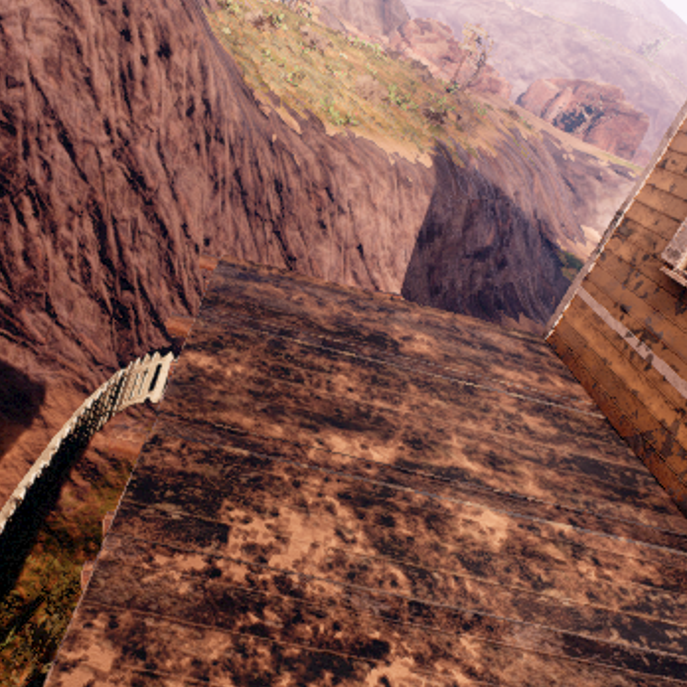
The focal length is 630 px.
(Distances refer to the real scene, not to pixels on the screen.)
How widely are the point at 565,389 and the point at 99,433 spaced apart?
676cm

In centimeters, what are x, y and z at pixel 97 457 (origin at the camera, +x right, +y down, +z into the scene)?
(-369, 168, 923)

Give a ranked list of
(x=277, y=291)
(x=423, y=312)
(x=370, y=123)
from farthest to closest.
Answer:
1. (x=370, y=123)
2. (x=423, y=312)
3. (x=277, y=291)

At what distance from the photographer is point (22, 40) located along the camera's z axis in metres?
10.6

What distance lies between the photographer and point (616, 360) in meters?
7.12

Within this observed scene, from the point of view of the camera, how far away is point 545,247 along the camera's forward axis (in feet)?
98.4

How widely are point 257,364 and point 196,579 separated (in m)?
2.50

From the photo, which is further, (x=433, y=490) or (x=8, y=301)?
(x=8, y=301)

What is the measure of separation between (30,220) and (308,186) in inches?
292

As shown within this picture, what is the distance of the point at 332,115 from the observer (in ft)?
57.7

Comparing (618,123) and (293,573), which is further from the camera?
(618,123)

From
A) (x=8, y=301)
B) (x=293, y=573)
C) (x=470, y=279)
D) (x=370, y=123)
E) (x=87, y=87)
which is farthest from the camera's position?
(x=470, y=279)

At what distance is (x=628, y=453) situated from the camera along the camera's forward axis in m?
6.33

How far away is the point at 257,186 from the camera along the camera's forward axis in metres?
14.5

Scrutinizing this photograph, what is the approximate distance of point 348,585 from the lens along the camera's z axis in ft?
12.2

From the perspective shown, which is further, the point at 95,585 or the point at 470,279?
the point at 470,279

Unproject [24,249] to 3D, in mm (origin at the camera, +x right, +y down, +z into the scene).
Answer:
(-5531, -1627, 10432)

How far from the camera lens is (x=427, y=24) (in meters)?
49.4

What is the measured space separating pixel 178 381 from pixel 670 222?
5.51 meters

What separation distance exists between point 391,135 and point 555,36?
68.8 metres

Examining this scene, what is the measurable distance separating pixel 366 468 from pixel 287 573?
128 cm

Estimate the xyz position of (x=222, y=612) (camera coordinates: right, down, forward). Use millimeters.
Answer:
(-635, 1377, 3259)

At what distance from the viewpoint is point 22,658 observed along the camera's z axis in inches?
246
